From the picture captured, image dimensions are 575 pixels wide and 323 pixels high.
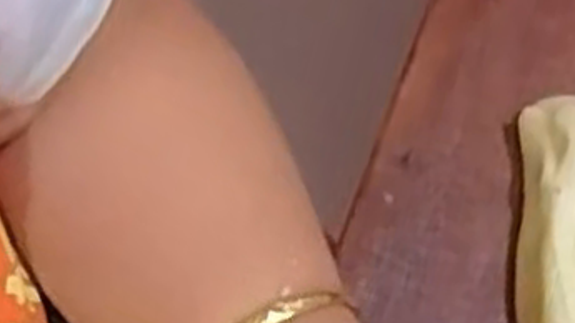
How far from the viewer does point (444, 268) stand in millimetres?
469

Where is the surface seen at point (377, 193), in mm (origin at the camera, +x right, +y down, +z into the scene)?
(36, 13, 478)

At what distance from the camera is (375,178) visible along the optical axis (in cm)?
48.1

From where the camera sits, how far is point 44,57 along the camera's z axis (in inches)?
12.16

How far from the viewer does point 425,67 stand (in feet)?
1.63

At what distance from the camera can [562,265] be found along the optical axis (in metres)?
0.44

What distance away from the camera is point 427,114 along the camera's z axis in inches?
19.38

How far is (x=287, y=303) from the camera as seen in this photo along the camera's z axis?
1.072 ft

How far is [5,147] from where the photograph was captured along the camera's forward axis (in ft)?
1.14

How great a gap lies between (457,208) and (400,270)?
36 millimetres

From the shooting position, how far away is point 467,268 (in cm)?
46.9

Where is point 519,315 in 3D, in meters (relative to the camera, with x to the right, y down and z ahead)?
(0.088, 0.059, 0.449)

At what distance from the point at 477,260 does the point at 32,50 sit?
9.07 inches

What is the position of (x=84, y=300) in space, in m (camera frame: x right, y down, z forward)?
(-0.061, 0.041, 0.356)
